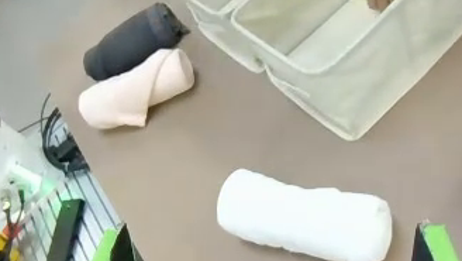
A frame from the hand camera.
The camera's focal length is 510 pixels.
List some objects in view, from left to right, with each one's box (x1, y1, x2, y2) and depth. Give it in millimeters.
1. peach rolled towel: [79, 49, 194, 130]; 860 mm
2. dark gray rolled towel: [83, 3, 189, 82]; 957 mm

